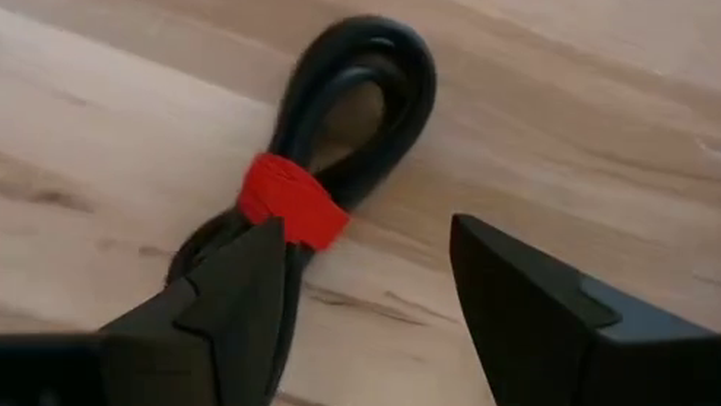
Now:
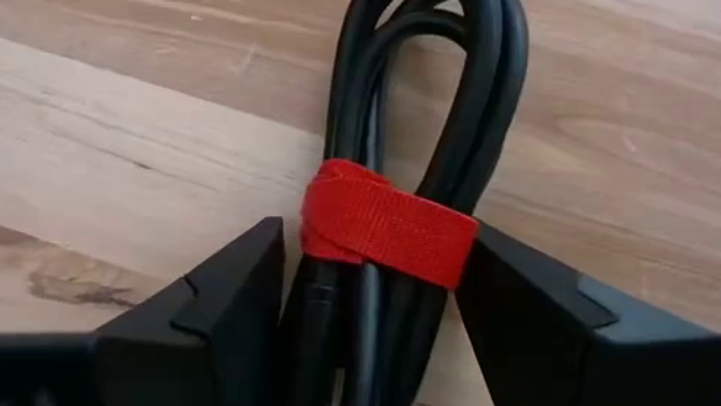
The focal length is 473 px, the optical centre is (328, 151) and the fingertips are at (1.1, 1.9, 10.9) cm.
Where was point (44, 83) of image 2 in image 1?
out of view
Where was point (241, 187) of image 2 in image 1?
[164, 124]
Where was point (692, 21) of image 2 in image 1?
[503, 8]
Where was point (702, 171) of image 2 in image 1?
[495, 123]
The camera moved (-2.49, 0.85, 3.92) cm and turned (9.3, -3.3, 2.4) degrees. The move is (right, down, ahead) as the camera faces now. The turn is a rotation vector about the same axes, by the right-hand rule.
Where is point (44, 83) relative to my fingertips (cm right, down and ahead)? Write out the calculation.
Match in image 1: out of view, so can't triangulate
Depth by eye ≈ 11.8 cm
Right of the camera = (x - centre x) × depth / focal length = (44 - 328) × 11.8 / 473 = -7.1 cm
Down from the camera = (y - centre y) × depth / focal length = (83 - 151) × 11.8 / 473 = -1.7 cm
From the fingertips = (right, down, depth) - fingertips = (-7.1, -1.7, 11.8) - (1.1, 1.9, 10.9) = (-8.2, -3.6, 0.9) cm
Between the fingers? no
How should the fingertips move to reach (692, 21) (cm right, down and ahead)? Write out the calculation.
Match in image 1: (503, 8)
Lens distortion: small
With the camera's turn undone = (503, 8) rotated by (-9.3, 3.3, -2.4) degrees = (523, 79)
Disparity in x = 523 - 692 = -169 px
Pixels from centre = 523 - 328 = 195 px
Depth = (focal length × move right - pixels from centre × move ahead) / disparity = (473 × (-2.49) - 195 × 3.92) / (-169) = (-1177.77 - 764.4) / (-169) = -1942.17 / (-169) = 11.5 cm
Right of the camera ≈ 9.0 cm
Down from the camera ≈ -3.2 cm
From the fingertips = (right, down, depth) - fingertips = (9.0, -3.2, 11.5) - (1.1, 1.9, 10.9) = (7.9, -5.1, 0.6) cm
Between the fingers? no
